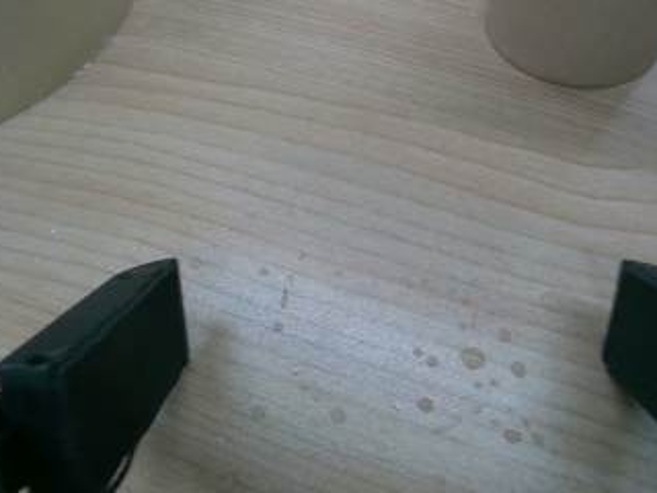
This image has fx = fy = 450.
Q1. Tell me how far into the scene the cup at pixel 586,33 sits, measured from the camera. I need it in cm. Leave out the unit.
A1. 11.1

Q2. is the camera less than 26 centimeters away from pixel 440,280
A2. yes

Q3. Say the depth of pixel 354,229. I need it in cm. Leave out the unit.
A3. 11.4

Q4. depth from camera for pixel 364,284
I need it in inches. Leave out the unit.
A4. 4.2

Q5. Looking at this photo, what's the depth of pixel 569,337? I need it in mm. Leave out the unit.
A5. 98

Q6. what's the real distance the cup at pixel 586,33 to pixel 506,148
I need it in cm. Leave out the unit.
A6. 3.4

